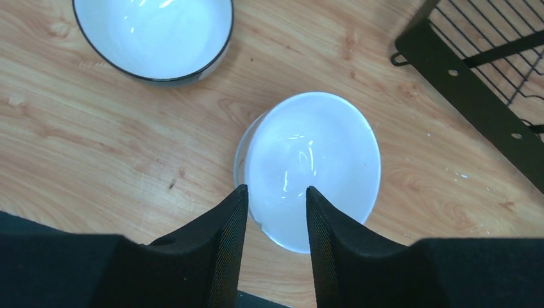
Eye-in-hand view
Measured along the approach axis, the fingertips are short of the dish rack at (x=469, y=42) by 240 mm.
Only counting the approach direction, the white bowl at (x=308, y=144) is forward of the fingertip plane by 80 mm.
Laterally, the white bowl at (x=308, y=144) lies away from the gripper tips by 27 mm right.
